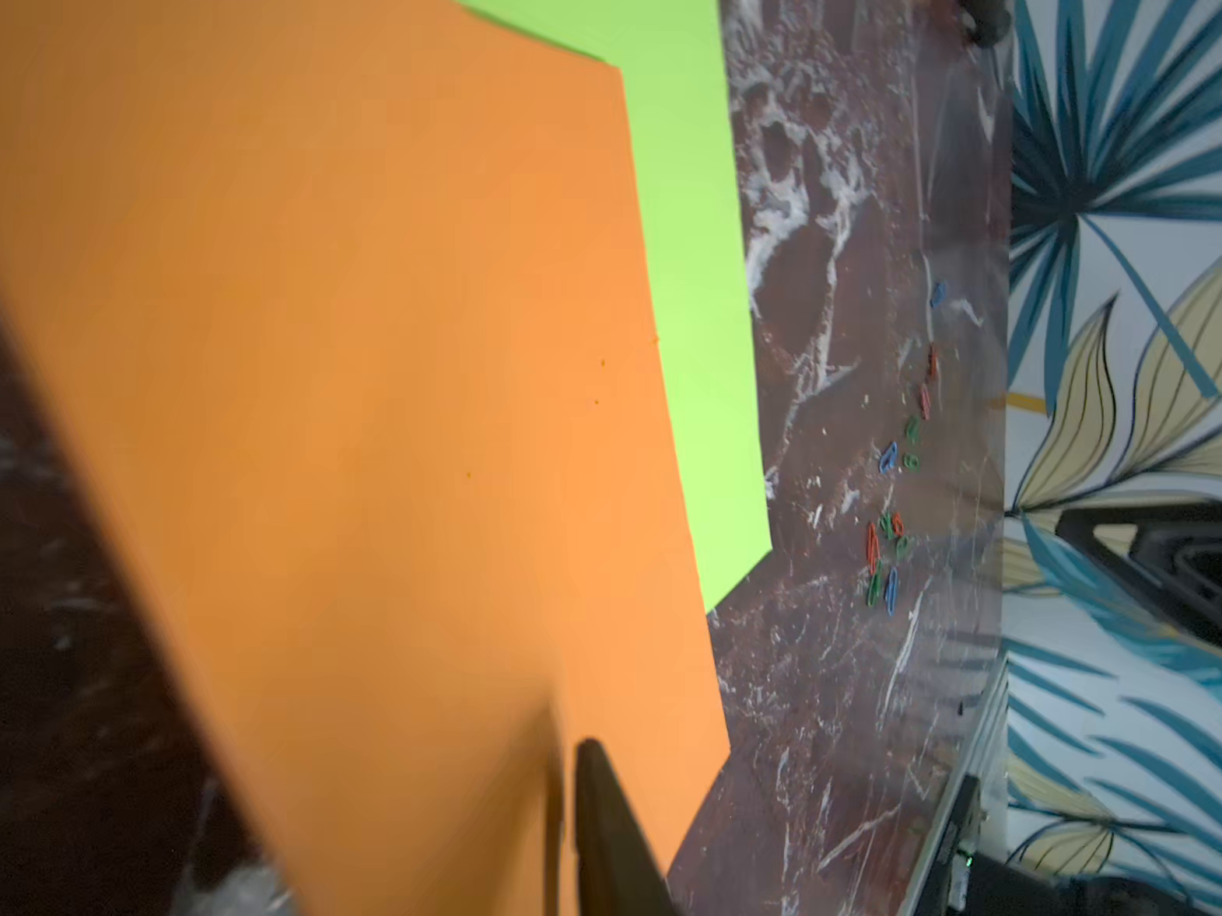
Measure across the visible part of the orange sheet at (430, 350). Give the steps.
Real size ≈ 12.9 cm
Endpoints: (96, 513), (642, 248)
Size in pixels = sqrt((642 - 96)^2 + (513 - 248)^2) = 607 px
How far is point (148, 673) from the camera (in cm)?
7.8
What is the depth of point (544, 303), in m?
0.118
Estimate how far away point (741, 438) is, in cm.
19.0
